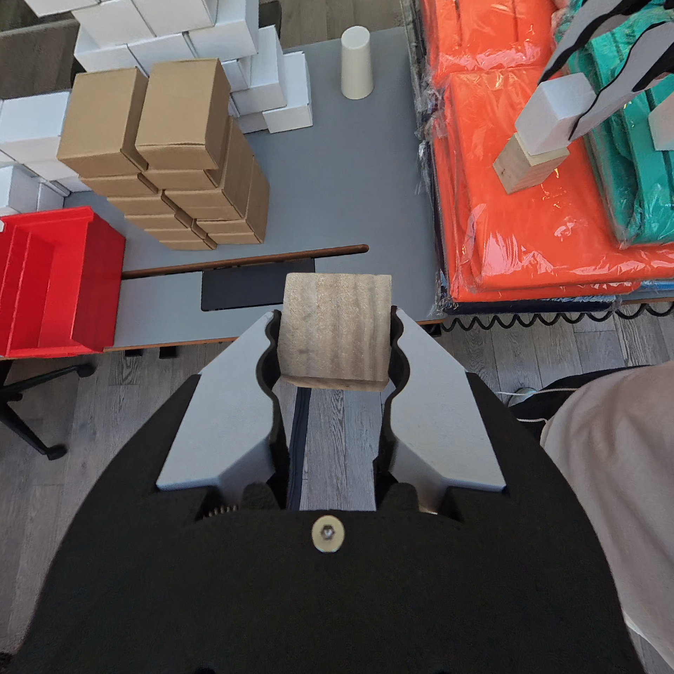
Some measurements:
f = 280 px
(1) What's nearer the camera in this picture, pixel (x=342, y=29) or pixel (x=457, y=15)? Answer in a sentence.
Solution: It's pixel (x=457, y=15).
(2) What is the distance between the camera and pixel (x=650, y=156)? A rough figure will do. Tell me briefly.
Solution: Estimated at 34 centimetres.
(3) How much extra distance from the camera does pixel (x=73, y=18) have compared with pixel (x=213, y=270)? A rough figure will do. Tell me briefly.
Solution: Around 139 centimetres, I think.
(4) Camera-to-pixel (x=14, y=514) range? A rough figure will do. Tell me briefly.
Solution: Roughly 131 centimetres.
